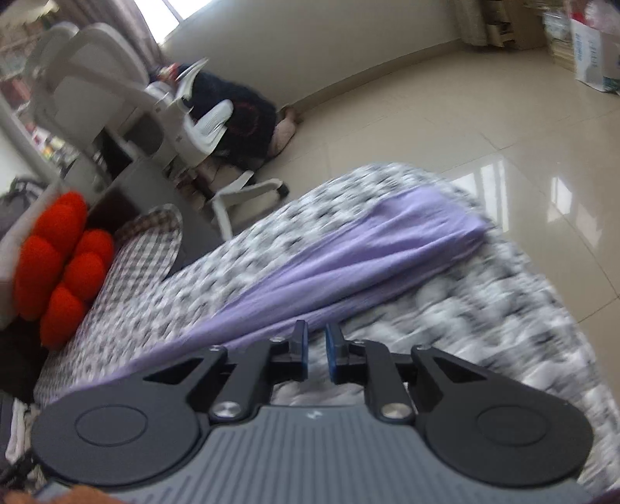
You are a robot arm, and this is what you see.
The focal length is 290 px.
Input: How far is it from the point at column 183, row 137 over to the sleeve @ column 388, row 248, in cm? Digits only.
Output: 78.4
Input: Looking at this photo, is the point at column 344, row 79 or the point at column 183, row 137 farther from where the picture was taken?
Output: point at column 344, row 79
Input: How far into the scene is the sleeve @ column 388, row 248, counting from the camera, in cm? Digits only.
Output: 19.9
Input: Given 2.5 centimeters, is the point at column 455, row 452 nearer the camera than that?
Output: No
Input: Quick one: depth of the point at column 70, row 188, in cm? Digits only.
Output: 94.8
Input: What's the distance between the point at column 70, row 188 and the point at column 470, row 427, in cm? Digits only.
Output: 149.9
Input: Camera-to-point at column 477, row 319 range, in cm? Digits only.
Output: 13.9
Input: Distance of the point at column 455, row 452 relative to the point at column 477, row 319, in cm? Digits only.
Output: 12.0
